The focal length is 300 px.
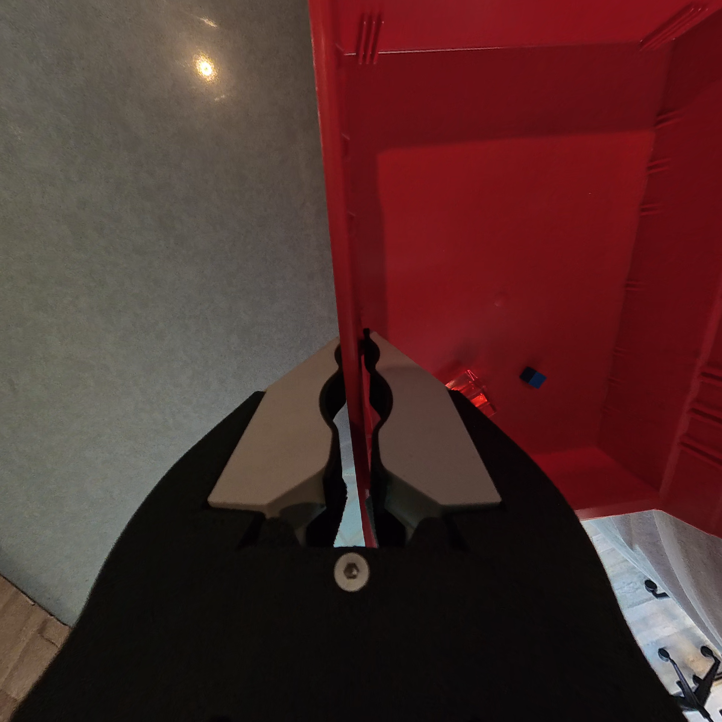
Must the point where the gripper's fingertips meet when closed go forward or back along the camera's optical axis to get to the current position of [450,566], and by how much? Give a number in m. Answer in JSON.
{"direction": "back", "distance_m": 0.102}

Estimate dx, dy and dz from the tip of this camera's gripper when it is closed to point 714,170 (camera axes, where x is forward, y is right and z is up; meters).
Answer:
(0.004, 0.183, 0.084)

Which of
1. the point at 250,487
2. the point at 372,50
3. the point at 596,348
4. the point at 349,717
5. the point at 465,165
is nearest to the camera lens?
the point at 349,717

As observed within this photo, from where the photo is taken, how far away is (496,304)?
20.1 centimetres

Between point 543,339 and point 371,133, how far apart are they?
0.170m

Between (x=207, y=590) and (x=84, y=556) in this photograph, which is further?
(x=84, y=556)

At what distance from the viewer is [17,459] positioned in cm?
20.4

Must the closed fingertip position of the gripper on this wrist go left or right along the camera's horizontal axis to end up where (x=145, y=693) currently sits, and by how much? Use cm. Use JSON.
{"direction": "left", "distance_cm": 2.7}

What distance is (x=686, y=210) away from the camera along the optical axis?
0.170 meters

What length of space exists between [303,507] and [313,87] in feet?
0.651

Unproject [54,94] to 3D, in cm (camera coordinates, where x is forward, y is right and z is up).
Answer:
(14.8, -15.0, 13.1)

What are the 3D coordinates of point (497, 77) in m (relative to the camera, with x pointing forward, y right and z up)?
(0.162, 0.073, 0.151)

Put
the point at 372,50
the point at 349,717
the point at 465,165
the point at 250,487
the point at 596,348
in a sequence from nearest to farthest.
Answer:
the point at 349,717
the point at 250,487
the point at 372,50
the point at 465,165
the point at 596,348

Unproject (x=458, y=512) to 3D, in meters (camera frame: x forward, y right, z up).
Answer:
(0.063, 0.020, -0.031)

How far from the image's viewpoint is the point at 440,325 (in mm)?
201

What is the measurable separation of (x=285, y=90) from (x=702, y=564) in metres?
0.410

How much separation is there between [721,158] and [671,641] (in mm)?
3122

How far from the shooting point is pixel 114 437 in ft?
0.679

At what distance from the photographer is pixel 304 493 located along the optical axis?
68mm

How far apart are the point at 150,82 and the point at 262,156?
0.196 feet

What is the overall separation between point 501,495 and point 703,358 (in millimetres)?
200

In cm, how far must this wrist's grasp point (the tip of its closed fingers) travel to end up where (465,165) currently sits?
11.7

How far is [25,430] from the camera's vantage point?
0.651 ft

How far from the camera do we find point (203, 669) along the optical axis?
0.041 meters

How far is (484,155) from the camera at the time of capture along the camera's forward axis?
173mm

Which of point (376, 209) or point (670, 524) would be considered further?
point (670, 524)

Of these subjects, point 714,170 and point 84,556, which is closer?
point 714,170
